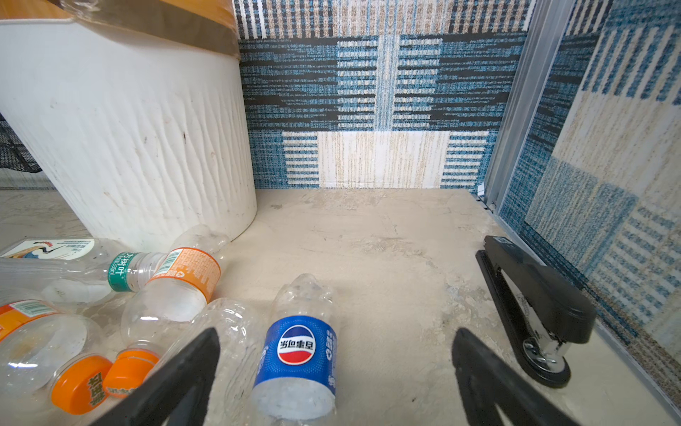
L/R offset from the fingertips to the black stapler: right by 16.9 centimetres
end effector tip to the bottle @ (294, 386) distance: 8.5 centimetres
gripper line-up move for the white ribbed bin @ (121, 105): left by 19.3 centimetres, then up by 6.9 centimetres
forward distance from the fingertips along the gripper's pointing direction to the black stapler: 7.1 centimetres
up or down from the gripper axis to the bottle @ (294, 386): down
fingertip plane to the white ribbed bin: 17.6 centimetres
